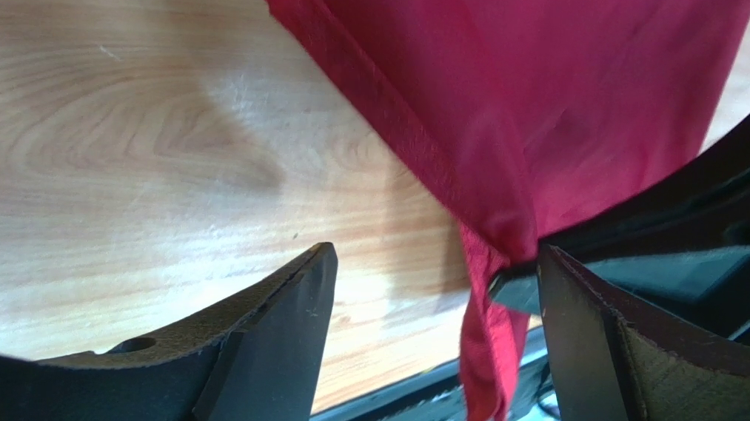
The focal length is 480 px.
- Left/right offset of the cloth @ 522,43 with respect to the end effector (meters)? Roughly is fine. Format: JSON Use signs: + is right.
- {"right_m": 0.03}
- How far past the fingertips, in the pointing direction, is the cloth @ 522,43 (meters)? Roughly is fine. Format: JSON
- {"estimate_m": 0.08}
